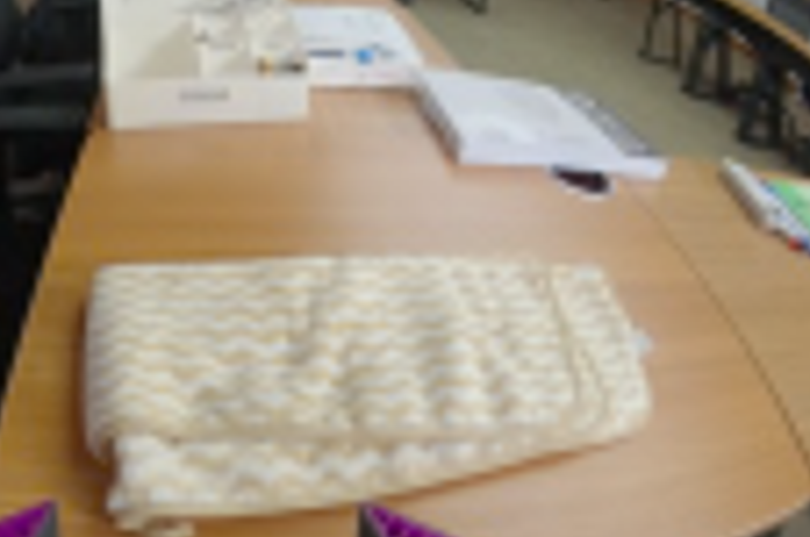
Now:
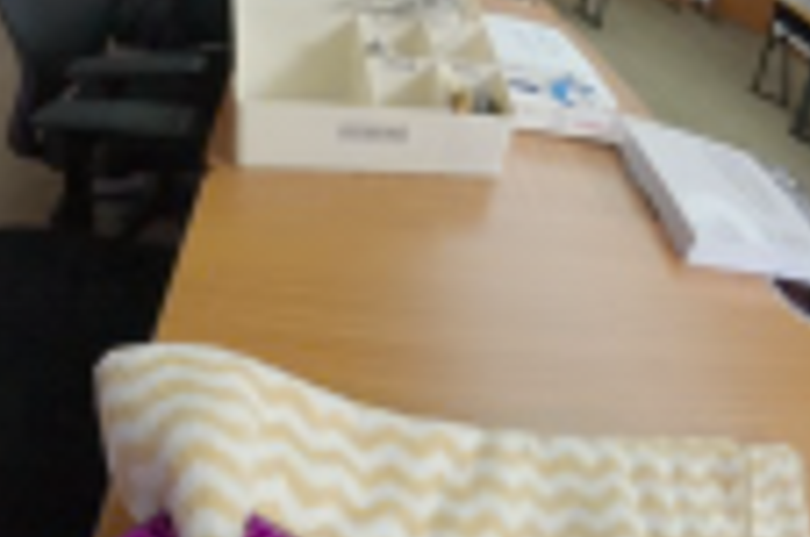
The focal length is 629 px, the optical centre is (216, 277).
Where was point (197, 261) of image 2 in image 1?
[83, 186]
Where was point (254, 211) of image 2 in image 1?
[125, 158]
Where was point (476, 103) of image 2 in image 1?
[282, 68]
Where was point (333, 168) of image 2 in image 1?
[179, 124]
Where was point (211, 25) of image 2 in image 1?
[92, 37]
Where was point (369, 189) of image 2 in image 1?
[204, 135]
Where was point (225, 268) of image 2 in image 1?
[102, 189]
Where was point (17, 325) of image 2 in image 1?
out of view
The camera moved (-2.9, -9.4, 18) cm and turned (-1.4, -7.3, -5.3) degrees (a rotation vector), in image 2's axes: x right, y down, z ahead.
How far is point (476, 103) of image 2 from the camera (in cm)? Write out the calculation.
Same point in image 1: (282, 68)
Lens distortion: too large to triangulate
Estimated depth ≈ 44.9 cm
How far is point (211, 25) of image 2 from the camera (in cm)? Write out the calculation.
Same point in image 1: (92, 37)
Lens distortion: too large to triangulate
Estimated depth ≈ 156.6 cm
